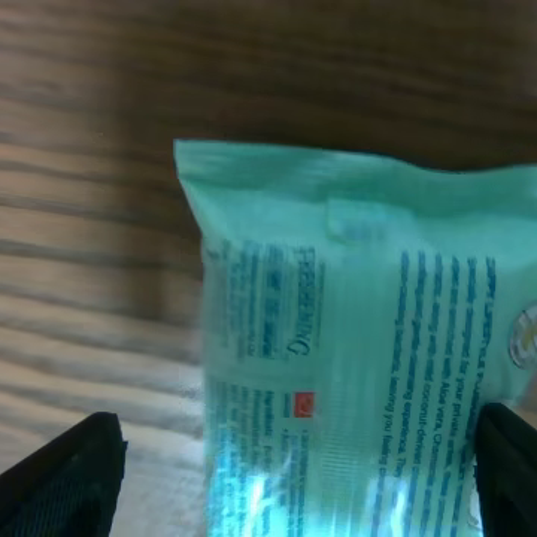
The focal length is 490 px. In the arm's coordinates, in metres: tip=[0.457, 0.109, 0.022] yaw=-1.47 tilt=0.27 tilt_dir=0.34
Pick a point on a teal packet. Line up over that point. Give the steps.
Teal packet: pixel (388, 263)
Going straight down, the gripper lands at: (272, 438)
Gap right in the image ≈ 0.021 m
Gap up in the image ≈ 0.036 m
Image right, in the arm's axes = (cos(yaw), sin(yaw)) = (cos(-1.47), sin(-1.47)) = (0.101, -0.995)
Image up, in the arm's axes = (-sin(yaw), cos(yaw)) = (0.995, 0.101)
Move = gap right × image right + gap up × image up = 0.021 × (0.101, -0.995) + 0.036 × (0.995, 0.101) = (0.038, -0.017) m
Goal = tip + move = (0.457, 0.109) + (0.038, -0.017) = (0.495, 0.092) m
Length of the move = √(0.038² + (-0.017)²) = 0.042 m
Already lined up (within 0.02 m)? 0.042 ≥ 0.02, so no
